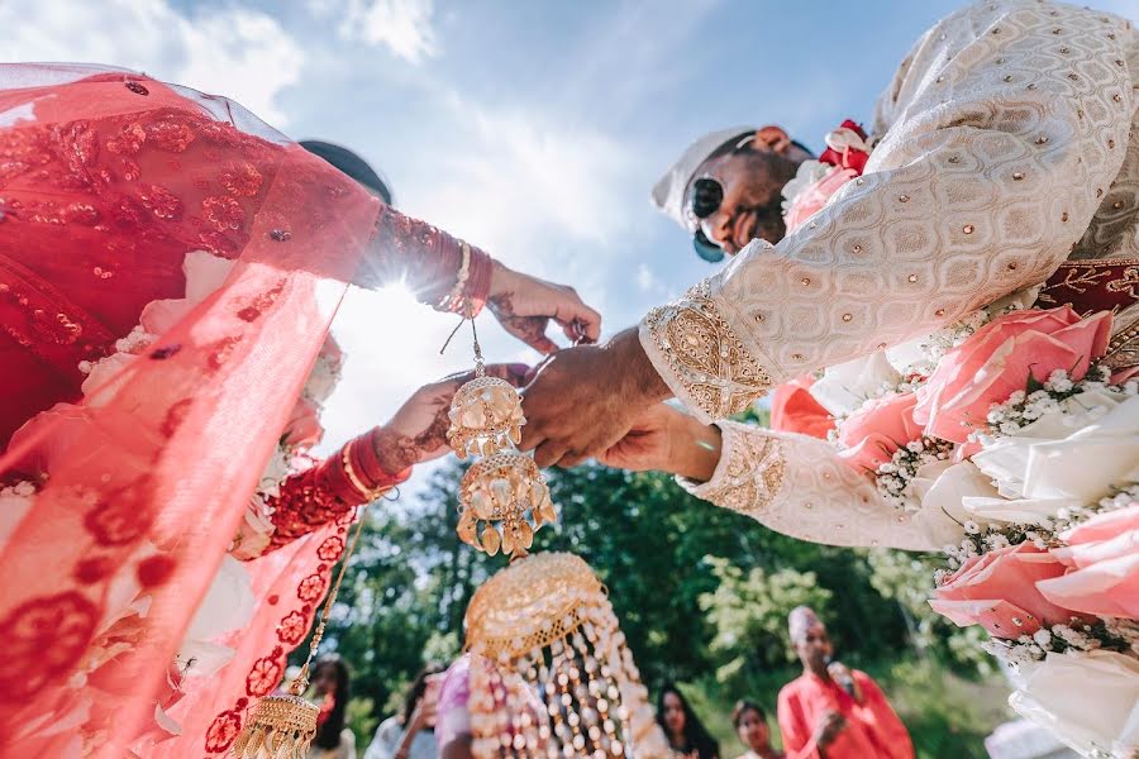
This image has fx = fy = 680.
Who's farther from the camera here, the dangling gold ornament near (500,471) or the white cap?
white cap
Range to the hanging gold pendant near (504,504), in m? Digits only.
0.469
What distance is point (886,453) from the camera at, in m? Digits only.
0.603
